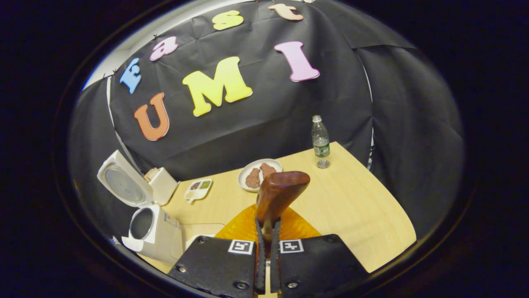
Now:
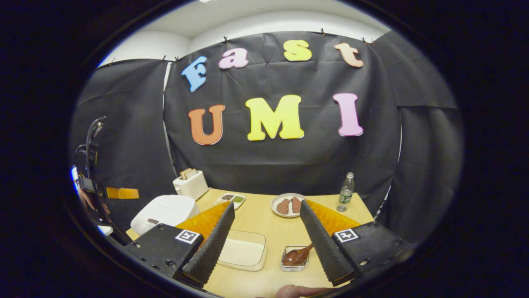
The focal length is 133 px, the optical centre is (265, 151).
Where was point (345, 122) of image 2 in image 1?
[295, 68]
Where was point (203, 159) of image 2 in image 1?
[162, 154]
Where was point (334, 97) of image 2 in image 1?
[276, 47]
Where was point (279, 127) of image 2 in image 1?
[222, 92]
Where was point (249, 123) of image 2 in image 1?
[191, 99]
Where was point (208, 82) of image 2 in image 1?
[144, 78]
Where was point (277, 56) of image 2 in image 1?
[207, 30]
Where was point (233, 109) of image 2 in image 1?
[172, 92]
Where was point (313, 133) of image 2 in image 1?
[262, 87]
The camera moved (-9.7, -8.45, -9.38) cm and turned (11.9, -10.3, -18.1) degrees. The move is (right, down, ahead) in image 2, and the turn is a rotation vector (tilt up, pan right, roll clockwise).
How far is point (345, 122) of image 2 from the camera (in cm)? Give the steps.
Match in image 1: (295, 68)
Lens distortion: too large to triangulate
Depth ~ 69.4 cm
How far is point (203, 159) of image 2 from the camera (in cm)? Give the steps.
Match in image 1: (162, 154)
Lens distortion: too large to triangulate
Depth ~ 89.8 cm
